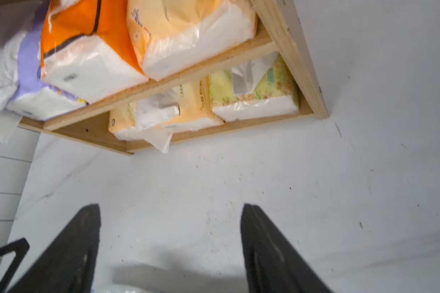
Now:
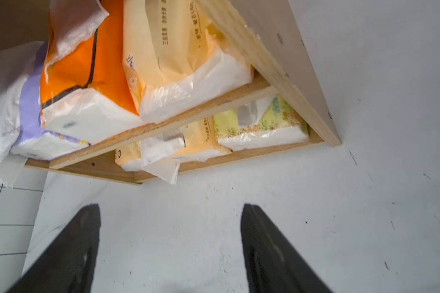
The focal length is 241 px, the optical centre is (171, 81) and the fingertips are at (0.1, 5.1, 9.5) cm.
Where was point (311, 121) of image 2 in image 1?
[304, 87]
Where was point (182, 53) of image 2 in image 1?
[190, 4]
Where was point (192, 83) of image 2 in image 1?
[198, 32]
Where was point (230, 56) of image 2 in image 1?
[237, 7]
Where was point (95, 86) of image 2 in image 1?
[100, 35]
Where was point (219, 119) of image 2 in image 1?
[215, 88]
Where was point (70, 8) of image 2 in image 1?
out of view
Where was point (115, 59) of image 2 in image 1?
[119, 14]
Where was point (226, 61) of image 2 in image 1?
[233, 12]
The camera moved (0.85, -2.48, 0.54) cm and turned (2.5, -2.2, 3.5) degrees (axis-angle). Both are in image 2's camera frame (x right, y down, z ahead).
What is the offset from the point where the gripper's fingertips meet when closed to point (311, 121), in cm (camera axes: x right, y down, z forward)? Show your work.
Match in image 1: (304, 87)
Lens distortion: small, but non-square pixels can throw off triangulation
Depth ≈ 20.5 cm
Right of the camera ≈ 11.9 cm
Down from the camera ≈ 3.2 cm
Offset = (right, down, depth) - fingertips = (11.9, 3.2, 20.5) - (0.1, 5.1, 9.5) = (11.8, -1.9, 11.0) cm
Between the fingers? no
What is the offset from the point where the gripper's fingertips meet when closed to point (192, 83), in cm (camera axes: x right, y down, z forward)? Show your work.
Match in image 1: (198, 32)
Lens distortion: small, but non-square pixels can throw off triangulation
Depth ≈ 15.5 cm
Right of the camera = (x - centre x) · depth / focal length = (192 - 171) · 15.5 / 241 = 1.4 cm
Down from the camera = (y - centre y) · depth / focal length = (83 - 81) · 15.5 / 241 = 0.1 cm
Offset = (right, down, depth) - fingertips = (1.4, 0.1, 15.5) - (0.1, 5.1, 9.5) = (1.3, -5.0, 6.0) cm
Between the fingers? no
